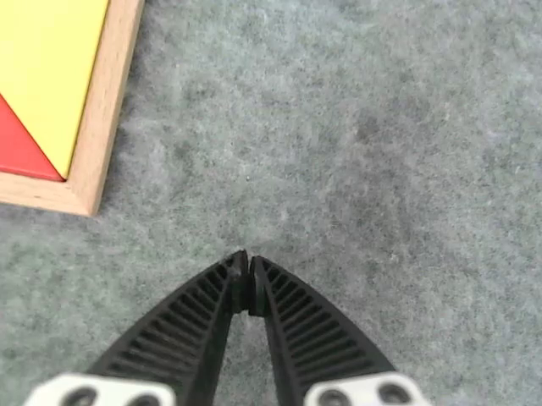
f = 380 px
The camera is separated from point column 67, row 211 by 13.0 cm.
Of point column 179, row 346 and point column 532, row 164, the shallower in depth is point column 179, row 346.
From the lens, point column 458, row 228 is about 16.8 cm away.
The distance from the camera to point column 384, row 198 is 16.1 cm.
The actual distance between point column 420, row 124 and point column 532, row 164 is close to 6.1 cm.
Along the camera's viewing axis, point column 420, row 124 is 17.0 cm out.
